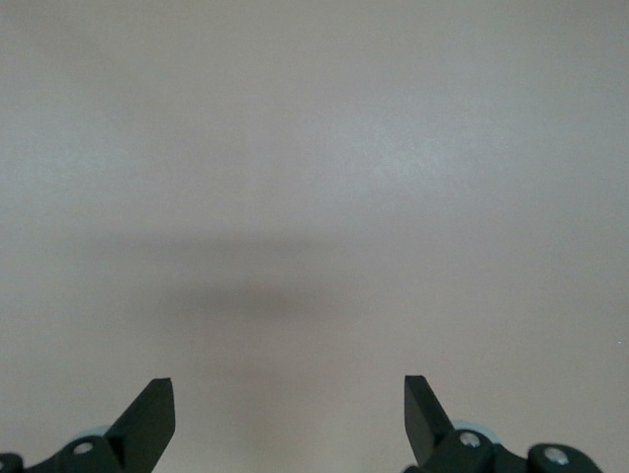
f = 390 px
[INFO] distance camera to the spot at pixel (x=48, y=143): 611 millimetres.
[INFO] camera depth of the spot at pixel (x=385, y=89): 567 millimetres.
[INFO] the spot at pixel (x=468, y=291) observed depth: 592 millimetres.
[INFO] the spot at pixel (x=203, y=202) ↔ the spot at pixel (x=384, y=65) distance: 336 millimetres.
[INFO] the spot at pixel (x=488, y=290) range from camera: 590 millimetres.
